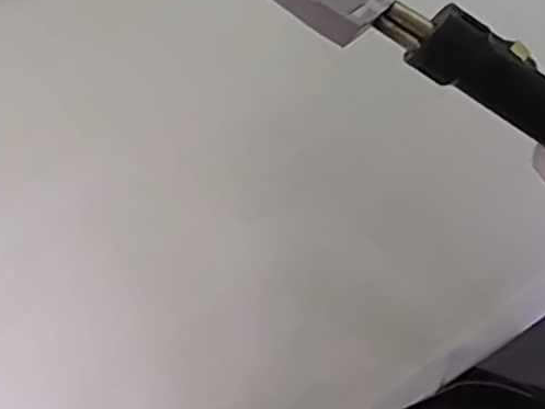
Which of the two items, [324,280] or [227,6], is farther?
[324,280]

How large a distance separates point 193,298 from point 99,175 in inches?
5.05

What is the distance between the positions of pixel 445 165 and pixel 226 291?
0.194 meters

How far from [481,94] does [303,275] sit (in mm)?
210

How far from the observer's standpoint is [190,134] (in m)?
0.529

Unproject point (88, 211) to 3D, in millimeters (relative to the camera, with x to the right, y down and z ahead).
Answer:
(-152, 6, 516)

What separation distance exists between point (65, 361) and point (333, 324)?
21.6 centimetres

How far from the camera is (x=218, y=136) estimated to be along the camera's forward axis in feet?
1.745

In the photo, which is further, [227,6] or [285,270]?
[285,270]

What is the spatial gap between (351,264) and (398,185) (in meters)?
0.072

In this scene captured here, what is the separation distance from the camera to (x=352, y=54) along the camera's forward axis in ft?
1.670

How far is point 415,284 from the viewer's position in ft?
1.767

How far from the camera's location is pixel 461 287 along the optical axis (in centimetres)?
53.3

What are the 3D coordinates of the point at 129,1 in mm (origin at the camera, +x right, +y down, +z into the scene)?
(-112, -160, 493)

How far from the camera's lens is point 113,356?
506 mm

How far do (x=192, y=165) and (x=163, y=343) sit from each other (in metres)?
0.148

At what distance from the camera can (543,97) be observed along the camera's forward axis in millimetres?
394

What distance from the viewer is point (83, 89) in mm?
505

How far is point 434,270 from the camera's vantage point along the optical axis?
537 mm

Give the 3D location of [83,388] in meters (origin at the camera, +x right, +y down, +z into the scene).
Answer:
(-0.147, 0.144, 0.489)
